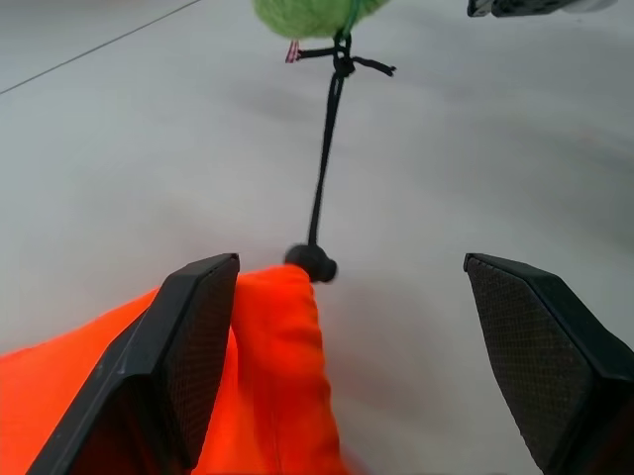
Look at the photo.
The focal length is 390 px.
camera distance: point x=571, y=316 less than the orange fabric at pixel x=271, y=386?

Yes.

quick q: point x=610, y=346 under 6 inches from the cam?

Yes.

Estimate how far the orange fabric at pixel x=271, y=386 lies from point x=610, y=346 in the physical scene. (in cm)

Around 7.5 centimetres.

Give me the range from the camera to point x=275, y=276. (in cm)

Around 12.0 centimetres.

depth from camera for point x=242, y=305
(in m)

Around 0.108 metres.

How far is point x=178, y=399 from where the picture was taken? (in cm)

Around 6.3 centimetres.

